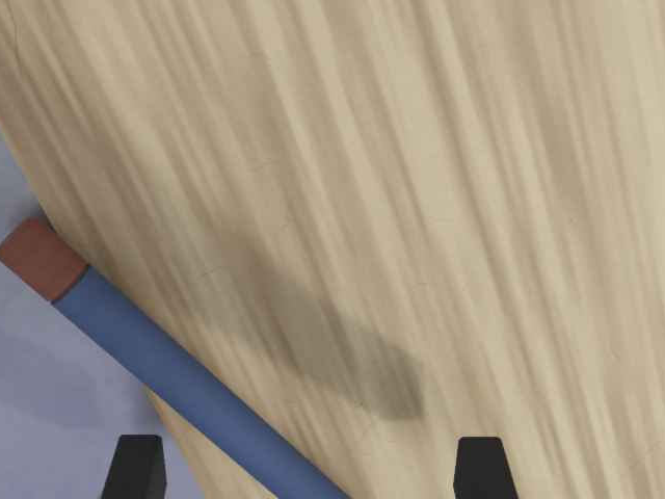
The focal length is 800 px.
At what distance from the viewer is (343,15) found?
0.134m

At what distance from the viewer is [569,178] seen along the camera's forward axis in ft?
0.490

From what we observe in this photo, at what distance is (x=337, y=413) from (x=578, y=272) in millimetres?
58

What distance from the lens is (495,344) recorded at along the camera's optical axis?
16.5cm

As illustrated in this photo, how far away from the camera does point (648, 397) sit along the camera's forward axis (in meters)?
0.173

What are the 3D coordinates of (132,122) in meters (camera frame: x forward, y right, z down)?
(0.141, -0.035, -0.023)

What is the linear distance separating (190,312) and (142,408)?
2.6cm

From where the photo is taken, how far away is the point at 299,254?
154mm

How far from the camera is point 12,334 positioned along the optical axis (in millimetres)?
160

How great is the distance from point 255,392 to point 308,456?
0.069ft

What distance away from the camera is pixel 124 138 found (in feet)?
0.466

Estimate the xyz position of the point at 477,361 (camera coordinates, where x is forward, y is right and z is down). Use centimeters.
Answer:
(16.7, 3.0, 2.3)

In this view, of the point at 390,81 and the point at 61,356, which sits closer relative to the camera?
the point at 390,81

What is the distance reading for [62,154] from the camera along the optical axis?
0.469ft

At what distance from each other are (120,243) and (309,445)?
0.061m
